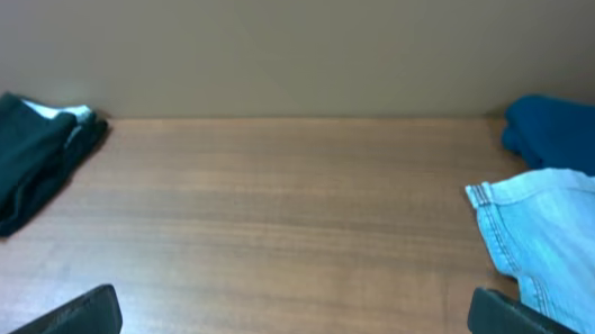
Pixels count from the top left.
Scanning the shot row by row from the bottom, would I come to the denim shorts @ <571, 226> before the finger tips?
No.
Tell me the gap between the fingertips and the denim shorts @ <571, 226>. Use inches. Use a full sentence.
The Euclidean distance from the gripper fingertips to the denim shorts @ <571, 226> is 16.3in.
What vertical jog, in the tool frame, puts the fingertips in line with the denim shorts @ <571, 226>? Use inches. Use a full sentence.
The up/down move of the end effector in its own frame that lines it up with the denim shorts @ <571, 226> is 5.7in down.
